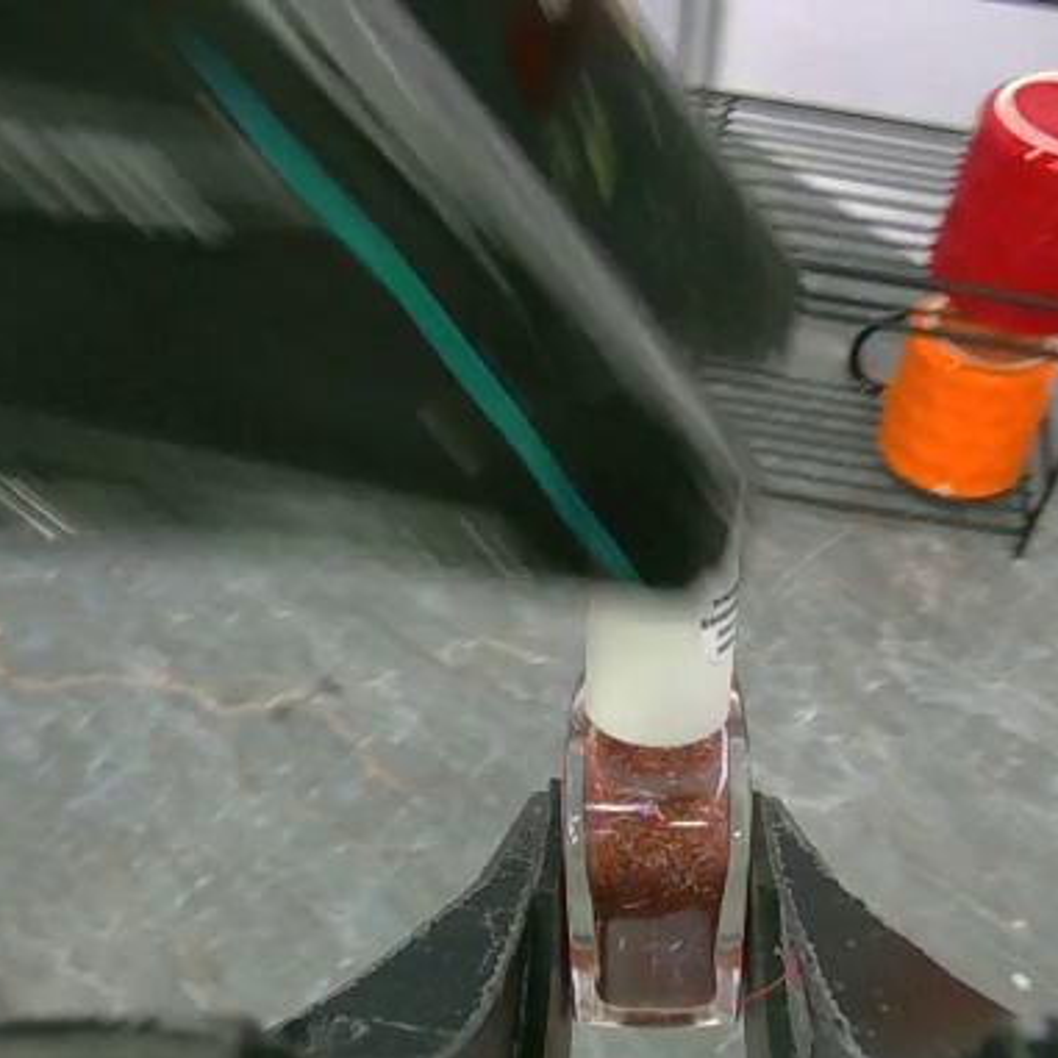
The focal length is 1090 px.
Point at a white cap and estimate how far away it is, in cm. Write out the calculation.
Pixel: (656, 645)
Opposite edges: (586, 645), (733, 653)
Size in pixels = √((733 - 586)² + (653 - 645)²) = 147 px
Physical size ≈ 1.5 cm
Depth = focal length · physical size / size in pixels = 1090 · 1.5 / 147 = 11.1 cm
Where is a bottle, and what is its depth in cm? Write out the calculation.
Pixel: (656, 792)
Opposite edges: (565, 794), (751, 794)
Size in pixels = 751 - 565 = 186 px
Physical size ≈ 2.0 cm
Depth = focal length · physical size / size in pixels = 1090 · 2.0 / 186 = 11.7 cm
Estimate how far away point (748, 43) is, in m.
0.838
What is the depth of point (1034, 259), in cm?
48.7
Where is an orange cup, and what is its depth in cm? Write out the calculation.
Pixel: (964, 409)
Opposite edges: (892, 379), (1036, 430)
Size in pixels = √((1036 - 892)² + (430 - 379)²) = 153 px
Physical size ≈ 8.4 cm
Depth = focal length · physical size / size in pixels = 1090 · 8.4 / 153 = 59.8 cm
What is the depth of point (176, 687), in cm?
53.5
